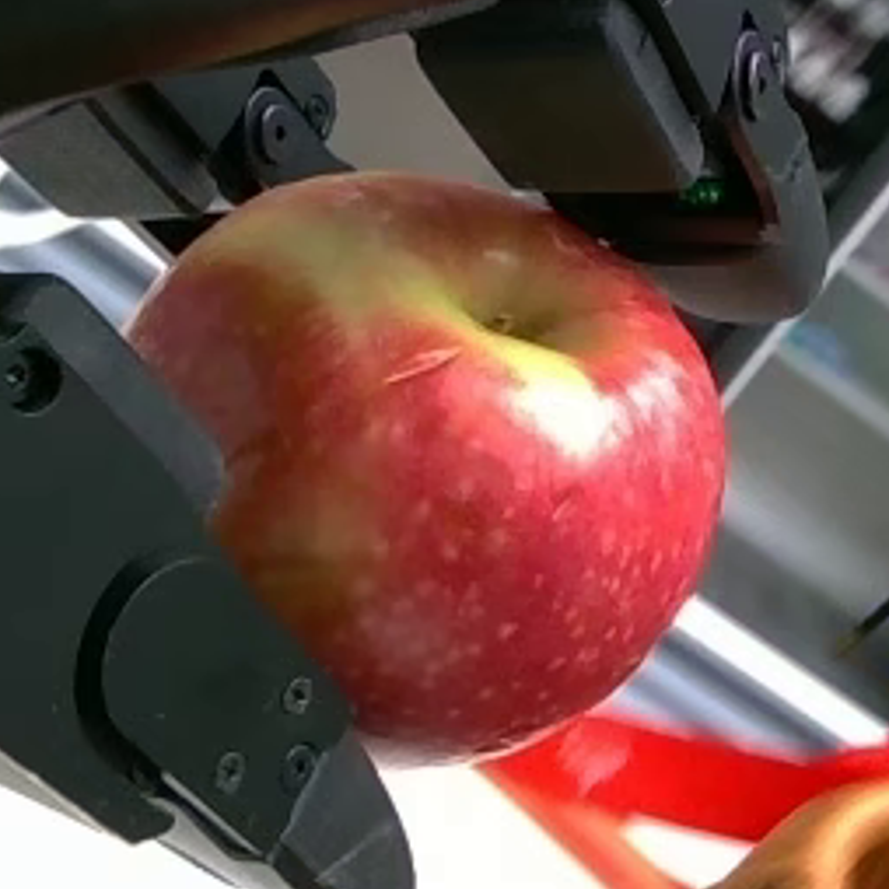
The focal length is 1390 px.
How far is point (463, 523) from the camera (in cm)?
13.7
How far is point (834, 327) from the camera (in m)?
3.904
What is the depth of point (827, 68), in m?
3.755
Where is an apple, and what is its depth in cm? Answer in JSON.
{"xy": [432, 446], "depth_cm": 13.7}
